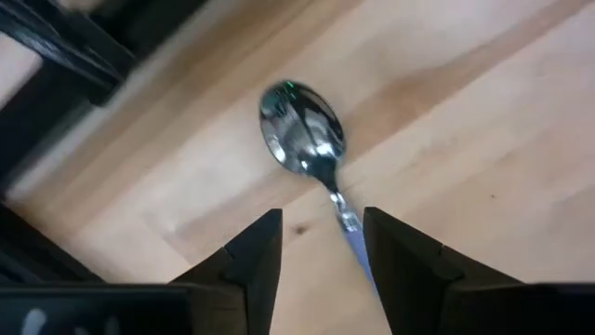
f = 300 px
Seen from my wrist camera, is the spoon above or below my line, and how far (cm)?
In the wrist view, the vertical jog that puts the tool tip in line with the spoon is 3.0 cm up.
which direction should the robot hand go, and how much, to face the purple handle straight on
I need it in cm.
Lining up the fingers on the purple handle means moving them 1.8 cm to the right and 3.0 cm down.
how far ahead along the gripper direction is the purple handle
I need it in cm.
The forward distance from the fingertips along the gripper's pointing direction to the purple handle is 3.8 cm.
what's the side-to-side gap from the fingers to the spoon
I need it in cm.
Laterally, the spoon lies away from the gripper tips by 1.0 cm to the left.
In this picture, how far from the camera is the spoon (cm)?
The camera sees the spoon at a depth of 12.6 cm.
